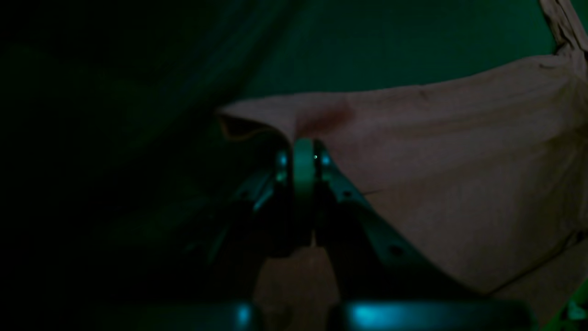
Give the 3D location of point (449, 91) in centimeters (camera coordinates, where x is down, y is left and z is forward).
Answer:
(-7.8, -15.3, 25.2)

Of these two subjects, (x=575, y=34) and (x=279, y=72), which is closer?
(x=279, y=72)

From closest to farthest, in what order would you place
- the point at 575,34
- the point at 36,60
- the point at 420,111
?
the point at 36,60
the point at 420,111
the point at 575,34

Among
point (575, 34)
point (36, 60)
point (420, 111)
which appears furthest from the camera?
point (575, 34)

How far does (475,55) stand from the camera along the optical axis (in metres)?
0.268

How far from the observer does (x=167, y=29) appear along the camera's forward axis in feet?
0.574

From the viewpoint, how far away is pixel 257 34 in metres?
0.195

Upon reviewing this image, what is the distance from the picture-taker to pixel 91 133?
0.534ft

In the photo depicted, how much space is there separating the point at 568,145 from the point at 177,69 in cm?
44.9

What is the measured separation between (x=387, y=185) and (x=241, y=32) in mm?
170

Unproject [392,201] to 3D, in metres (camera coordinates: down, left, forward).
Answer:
(0.029, -0.082, 0.219)

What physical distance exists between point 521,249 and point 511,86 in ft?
0.603

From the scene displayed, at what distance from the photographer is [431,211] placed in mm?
246

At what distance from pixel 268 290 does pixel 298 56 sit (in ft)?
0.626

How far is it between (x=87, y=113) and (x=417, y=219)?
0.279m

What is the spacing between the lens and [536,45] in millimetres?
297

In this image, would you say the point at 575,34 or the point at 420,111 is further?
the point at 575,34

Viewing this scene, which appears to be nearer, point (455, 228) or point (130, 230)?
point (130, 230)

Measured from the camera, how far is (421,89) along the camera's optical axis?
242 millimetres

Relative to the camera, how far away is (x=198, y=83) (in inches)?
7.13

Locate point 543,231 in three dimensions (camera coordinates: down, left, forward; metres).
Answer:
(0.076, -0.296, 0.296)

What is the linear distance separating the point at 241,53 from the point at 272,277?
17.6 cm

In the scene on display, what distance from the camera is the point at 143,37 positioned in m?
0.171
